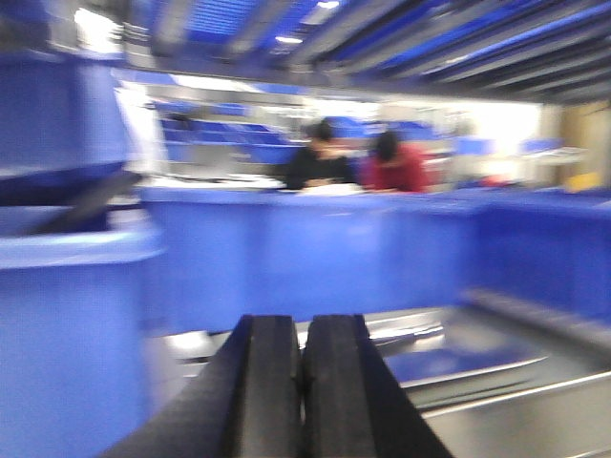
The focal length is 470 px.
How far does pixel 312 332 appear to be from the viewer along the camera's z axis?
0.346ft

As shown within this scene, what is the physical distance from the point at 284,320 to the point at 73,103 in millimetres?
620

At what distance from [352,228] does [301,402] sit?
553 millimetres

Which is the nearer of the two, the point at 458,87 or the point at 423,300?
the point at 423,300

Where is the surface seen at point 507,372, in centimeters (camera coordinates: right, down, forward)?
(20.5, 15.8, 45.6)

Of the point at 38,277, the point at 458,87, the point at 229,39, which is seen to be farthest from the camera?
the point at 458,87

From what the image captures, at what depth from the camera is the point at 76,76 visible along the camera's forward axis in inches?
24.58

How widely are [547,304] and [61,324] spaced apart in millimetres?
648

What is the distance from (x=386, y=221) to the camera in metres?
0.65

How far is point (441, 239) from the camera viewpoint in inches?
27.25

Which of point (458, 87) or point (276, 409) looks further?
point (458, 87)

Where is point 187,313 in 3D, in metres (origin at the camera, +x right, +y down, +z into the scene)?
(-0.121, 0.122, 0.548)

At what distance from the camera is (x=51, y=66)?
609 mm

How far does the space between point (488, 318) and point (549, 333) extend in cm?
7.3

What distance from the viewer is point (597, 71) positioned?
1092mm

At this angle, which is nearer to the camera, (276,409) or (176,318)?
(276,409)

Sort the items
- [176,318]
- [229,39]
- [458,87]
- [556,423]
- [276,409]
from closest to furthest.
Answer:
1. [276,409]
2. [556,423]
3. [176,318]
4. [229,39]
5. [458,87]

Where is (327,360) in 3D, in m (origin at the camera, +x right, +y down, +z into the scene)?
(0.007, 0.030, 0.094)

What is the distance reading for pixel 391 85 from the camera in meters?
1.18

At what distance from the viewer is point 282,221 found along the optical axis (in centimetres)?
59.3

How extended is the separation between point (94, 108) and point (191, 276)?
28.1cm

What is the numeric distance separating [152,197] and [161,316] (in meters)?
0.14

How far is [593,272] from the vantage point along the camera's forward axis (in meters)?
0.63
